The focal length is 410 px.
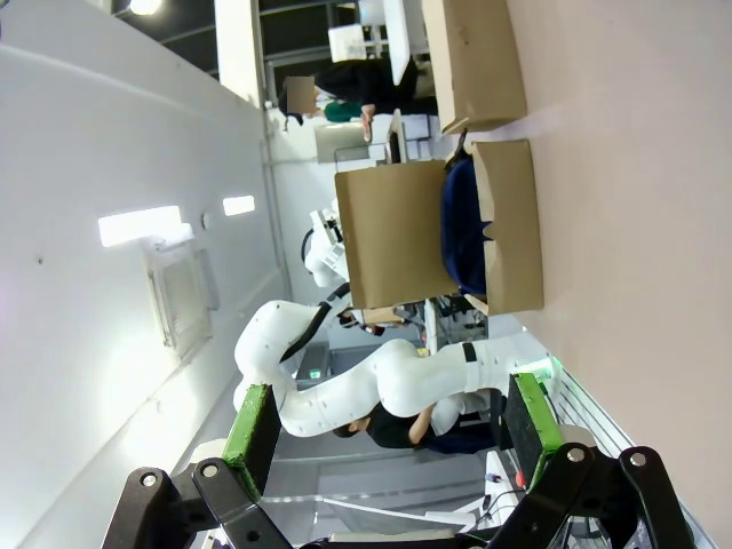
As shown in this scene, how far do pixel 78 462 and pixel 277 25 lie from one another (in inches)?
232.08

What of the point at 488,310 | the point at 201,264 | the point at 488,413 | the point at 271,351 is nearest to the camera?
the point at 488,310

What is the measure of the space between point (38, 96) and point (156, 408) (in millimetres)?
1963

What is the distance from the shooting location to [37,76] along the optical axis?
141.3cm

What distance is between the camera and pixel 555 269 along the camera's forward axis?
0.511 m

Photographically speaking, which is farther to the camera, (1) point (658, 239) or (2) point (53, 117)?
(2) point (53, 117)

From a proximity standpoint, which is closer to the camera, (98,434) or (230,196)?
(98,434)

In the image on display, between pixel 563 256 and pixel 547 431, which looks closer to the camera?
pixel 547 431

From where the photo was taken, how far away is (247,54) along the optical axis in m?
4.863

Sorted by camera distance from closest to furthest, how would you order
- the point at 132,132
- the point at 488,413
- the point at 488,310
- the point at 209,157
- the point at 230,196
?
the point at 488,310 < the point at 132,132 < the point at 488,413 < the point at 209,157 < the point at 230,196

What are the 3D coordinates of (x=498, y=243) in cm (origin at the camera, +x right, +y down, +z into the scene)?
(17.9, -5.4, 54.4)

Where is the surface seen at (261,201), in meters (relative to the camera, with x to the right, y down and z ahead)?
(-1.354, -1.047, 5.202)

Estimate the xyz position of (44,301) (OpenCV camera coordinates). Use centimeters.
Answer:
(-149.6, 8.6, 152.4)

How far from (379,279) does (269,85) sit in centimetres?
571.4

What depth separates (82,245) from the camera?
6.100 feet

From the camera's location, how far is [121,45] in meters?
2.150

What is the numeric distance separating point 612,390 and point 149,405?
8.432 ft

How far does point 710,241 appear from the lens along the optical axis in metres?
0.218

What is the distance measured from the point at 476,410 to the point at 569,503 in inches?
120.59

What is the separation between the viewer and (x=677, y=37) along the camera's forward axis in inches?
7.76

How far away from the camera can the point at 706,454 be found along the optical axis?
22.1 cm

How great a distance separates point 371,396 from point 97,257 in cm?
190.3

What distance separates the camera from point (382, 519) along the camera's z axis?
3.003 feet
